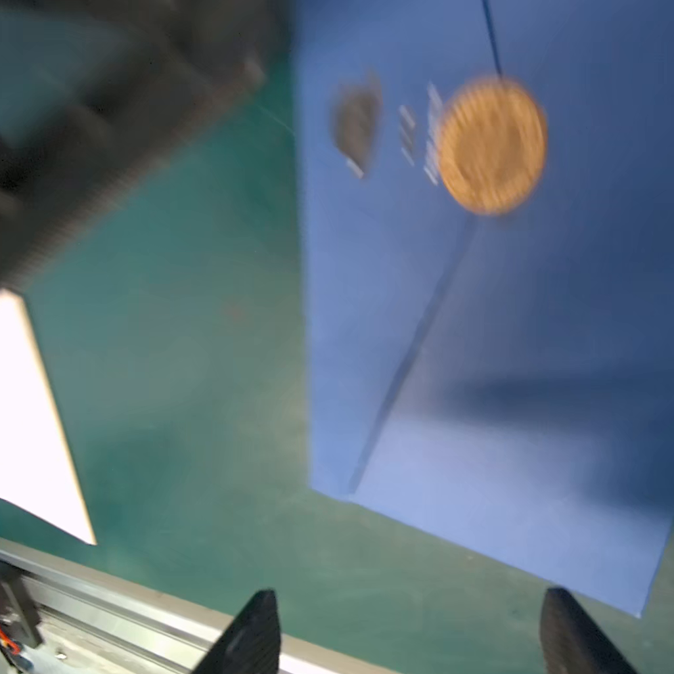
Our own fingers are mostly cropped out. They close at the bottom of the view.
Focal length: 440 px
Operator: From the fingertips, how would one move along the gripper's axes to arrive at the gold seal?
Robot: Right 0.020 m, then up 0.087 m, then forward 0.052 m.
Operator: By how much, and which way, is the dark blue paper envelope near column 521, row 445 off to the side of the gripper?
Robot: Right 0.033 m.
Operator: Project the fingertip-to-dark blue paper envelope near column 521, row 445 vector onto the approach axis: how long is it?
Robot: 0.041 m.
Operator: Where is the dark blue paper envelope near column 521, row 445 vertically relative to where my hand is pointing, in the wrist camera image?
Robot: Up 0.014 m.
